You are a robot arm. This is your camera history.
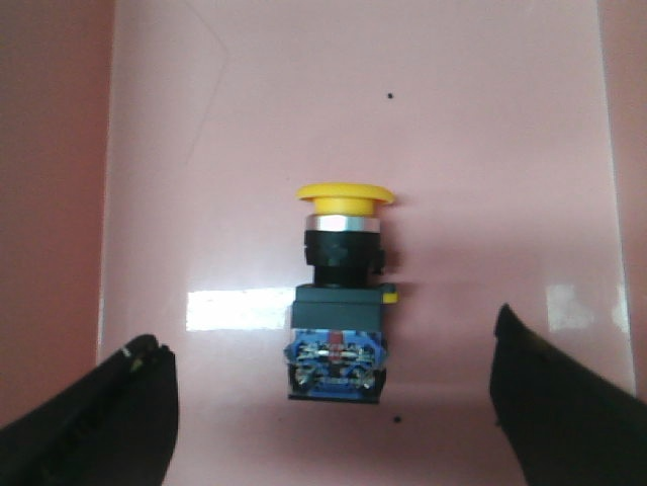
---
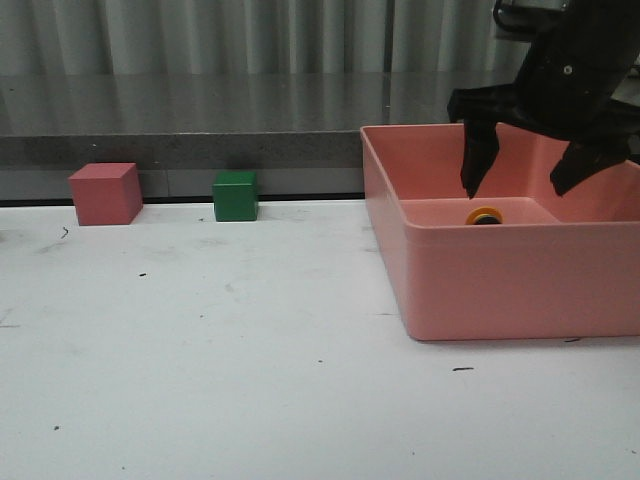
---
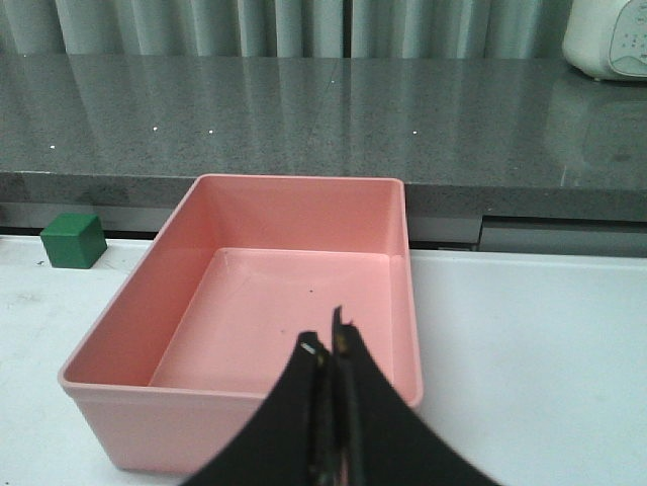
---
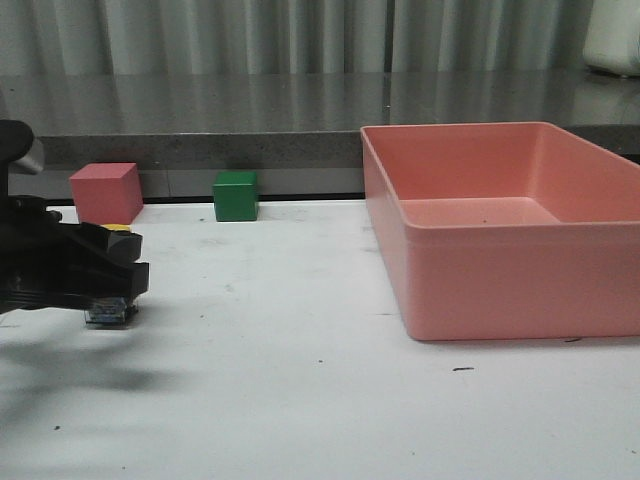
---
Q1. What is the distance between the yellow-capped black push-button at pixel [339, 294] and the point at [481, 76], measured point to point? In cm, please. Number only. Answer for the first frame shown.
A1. 11.4

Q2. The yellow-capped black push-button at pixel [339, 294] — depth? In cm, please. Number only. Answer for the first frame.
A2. 18.0

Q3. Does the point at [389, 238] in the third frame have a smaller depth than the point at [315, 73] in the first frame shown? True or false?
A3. False.

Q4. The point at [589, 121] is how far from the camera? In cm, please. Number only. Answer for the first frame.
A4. 20.8

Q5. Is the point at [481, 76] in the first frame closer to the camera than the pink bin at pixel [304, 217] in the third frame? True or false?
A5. True.

